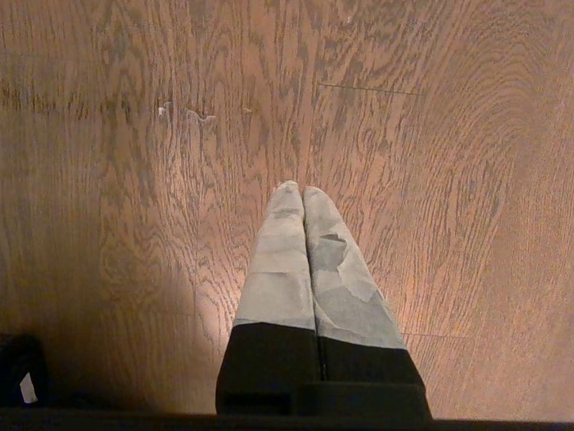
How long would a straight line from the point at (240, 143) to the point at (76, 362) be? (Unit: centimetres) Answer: Approx. 39.8 cm.
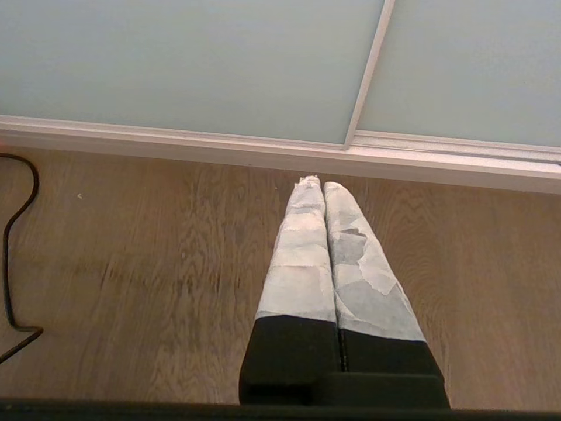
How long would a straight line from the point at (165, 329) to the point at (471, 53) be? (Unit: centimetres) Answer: Approx. 66.8 cm.
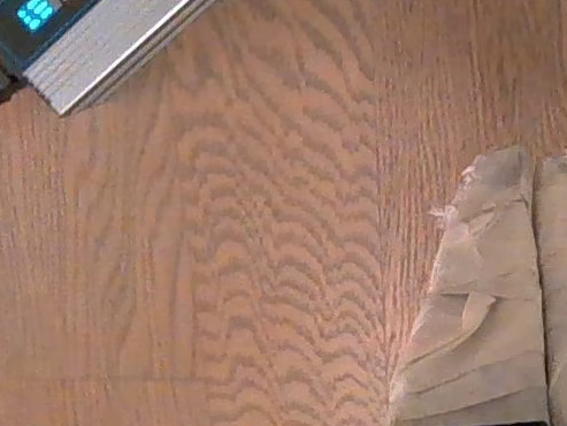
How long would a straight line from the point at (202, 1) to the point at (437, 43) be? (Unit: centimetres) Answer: Approx. 14.3 cm.
